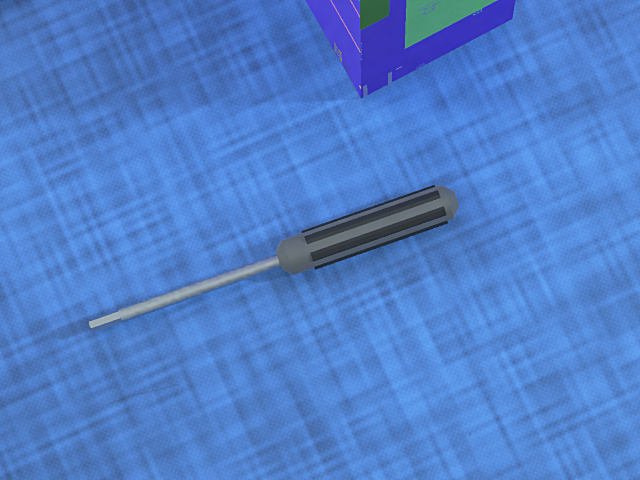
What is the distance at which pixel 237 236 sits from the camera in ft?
3.009

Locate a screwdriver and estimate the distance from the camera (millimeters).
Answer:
(318, 246), 904 millimeters

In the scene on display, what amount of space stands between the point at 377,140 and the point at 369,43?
5.8 cm

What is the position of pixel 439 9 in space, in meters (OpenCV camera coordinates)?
(0.037, -0.070, 0.877)

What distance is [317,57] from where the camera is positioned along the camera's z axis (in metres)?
0.930

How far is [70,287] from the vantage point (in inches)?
36.00

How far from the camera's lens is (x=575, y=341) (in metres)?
0.908

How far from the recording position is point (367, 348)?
90.8cm

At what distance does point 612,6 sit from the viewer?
0.933 m

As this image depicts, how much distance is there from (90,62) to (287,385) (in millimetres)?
124

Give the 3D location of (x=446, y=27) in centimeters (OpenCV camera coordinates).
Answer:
(4.0, -6.7, 90.0)

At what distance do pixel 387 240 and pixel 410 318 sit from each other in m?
0.026

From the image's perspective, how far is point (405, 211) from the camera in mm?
906

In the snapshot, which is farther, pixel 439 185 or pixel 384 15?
pixel 439 185

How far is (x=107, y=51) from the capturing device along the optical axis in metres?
0.932

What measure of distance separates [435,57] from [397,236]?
62 millimetres

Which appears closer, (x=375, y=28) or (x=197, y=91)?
(x=375, y=28)
